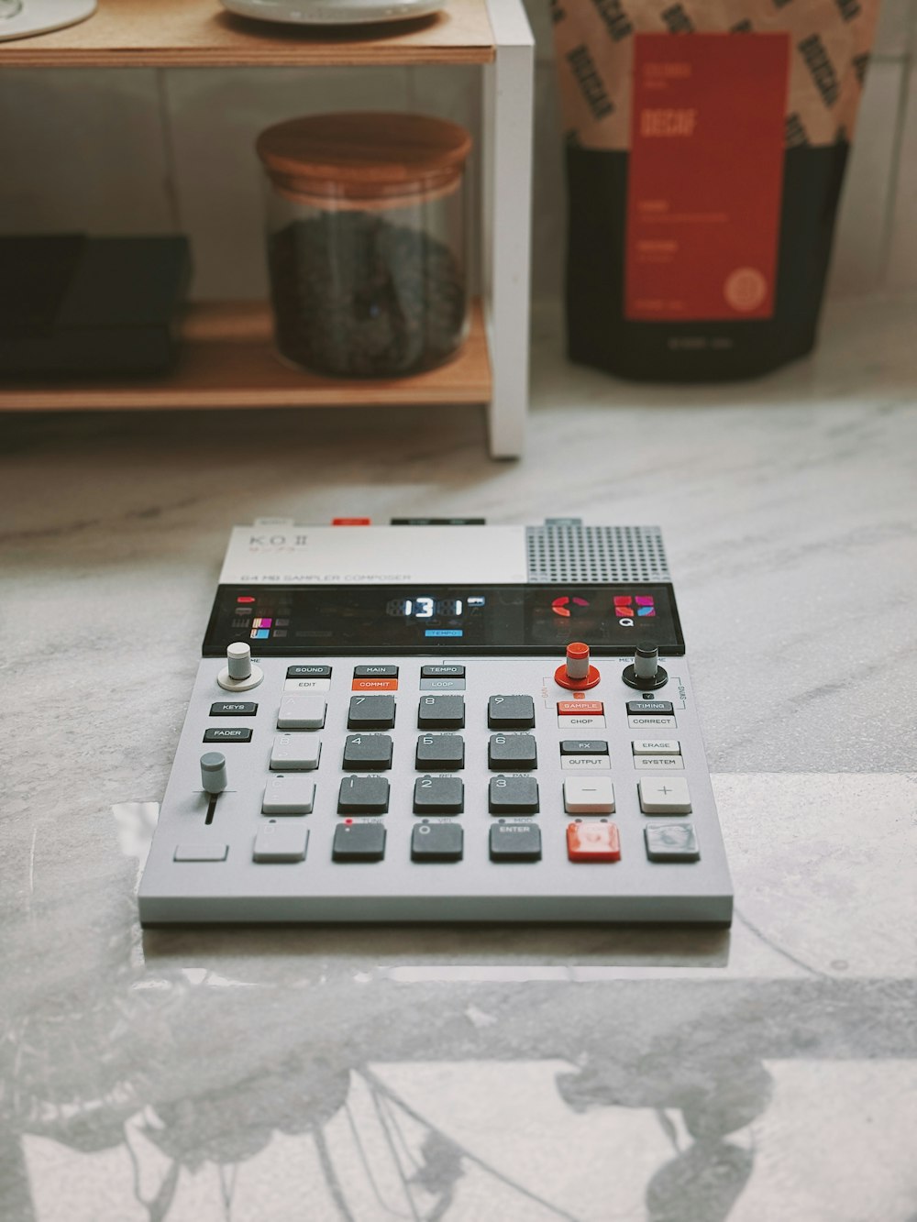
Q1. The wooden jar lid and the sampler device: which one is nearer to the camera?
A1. sampler device

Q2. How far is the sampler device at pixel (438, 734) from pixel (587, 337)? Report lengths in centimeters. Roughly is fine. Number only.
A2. 33

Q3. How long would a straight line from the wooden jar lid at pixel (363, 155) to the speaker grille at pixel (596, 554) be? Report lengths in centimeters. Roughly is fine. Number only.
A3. 20

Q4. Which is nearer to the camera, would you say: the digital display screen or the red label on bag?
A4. digital display screen

